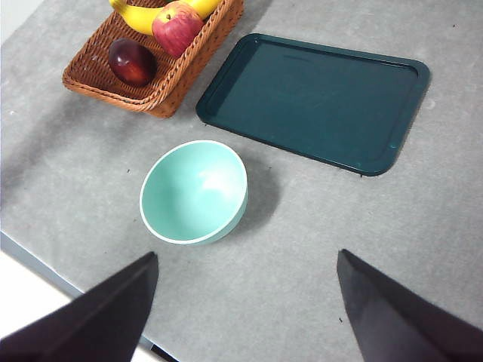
Compute the up-down displacement of the plum seen at <132, 62> from the gripper's pointing axis in the gripper's own frame. Roughly is fine. Say it as you would aloud.
Up by two inches
From where the fingers are now, what move reaches the dark green tray seen at <313, 99>? Give all three directions. Roughly is fine. Say it as you would aloud.
Right by three inches; up by zero inches; forward by thirteen inches
Tell me whether the plum seen at <132, 62> sits left of the fingers.
Yes
